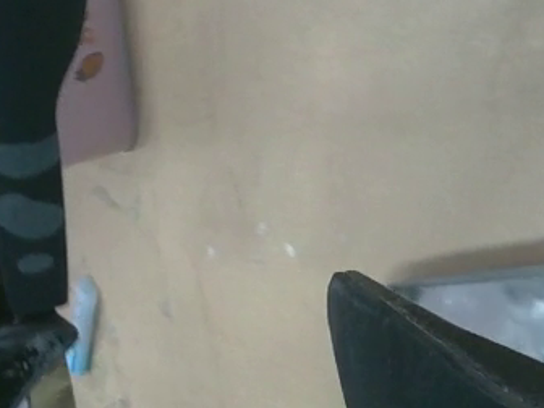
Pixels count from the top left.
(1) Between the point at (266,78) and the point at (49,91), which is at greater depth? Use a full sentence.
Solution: Of the point at (266,78) and the point at (49,91), the more remote from the camera is the point at (266,78).
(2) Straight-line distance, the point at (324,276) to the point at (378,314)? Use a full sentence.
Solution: The estimated distance from the point at (378,314) to the point at (324,276) is 21.9 cm.
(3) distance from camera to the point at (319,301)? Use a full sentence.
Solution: The point at (319,301) is at a depth of 35.3 cm.
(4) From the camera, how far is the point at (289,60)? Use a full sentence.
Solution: From where the picture was taken, the point at (289,60) is about 32.2 cm away.
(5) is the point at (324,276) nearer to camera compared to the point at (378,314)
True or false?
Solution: false
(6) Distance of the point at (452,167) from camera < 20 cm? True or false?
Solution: false
